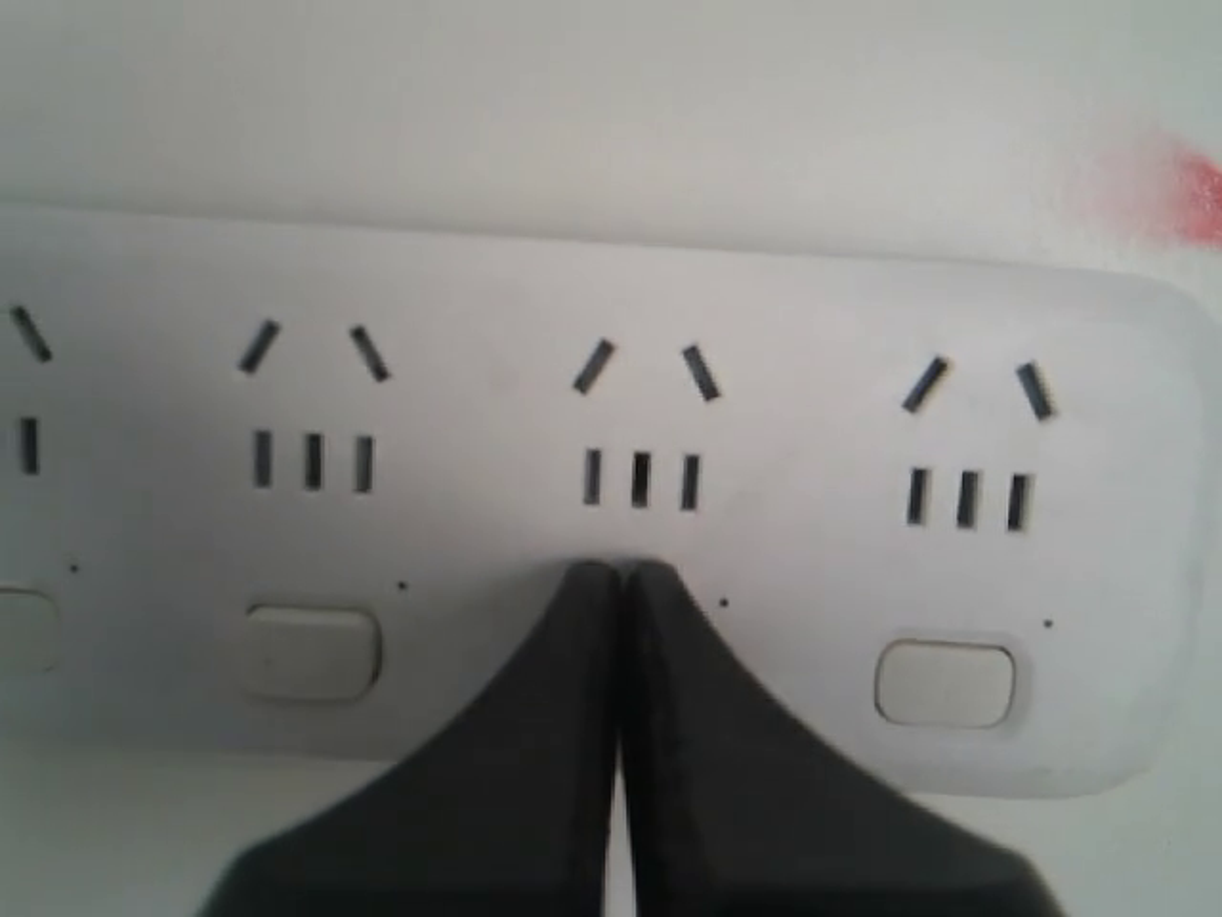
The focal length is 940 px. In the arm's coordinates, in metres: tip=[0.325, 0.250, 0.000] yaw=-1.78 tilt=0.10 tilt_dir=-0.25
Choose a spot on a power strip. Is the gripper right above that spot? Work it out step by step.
Power strip: at (312, 463)
Spot straight below the gripper: (619, 659)
Gap right in the picture ≈ -0.039 m
Gap up in the picture ≈ 0.025 m
Picture right, in the arm's axes = (cos(yaw), sin(yaw)) = (cos(-1.78), sin(-1.78)) = (-0.208, -0.978)
Picture up, in the arm's axes = (-sin(yaw), cos(yaw)) = (0.978, -0.208)
Move = gap right × picture right + gap up × picture up = -0.039 × (-0.208, -0.978) + 0.025 × (0.978, -0.208) = (0.033, 0.033) m
Target = tip + move = (0.325, 0.250) + (0.033, 0.033) = (0.358, 0.283) m
Distance to move = √(0.033² + 0.033²) = 0.047 m
Lined up (within 0.02 m)? 0.047 ≥ 0.02, so no
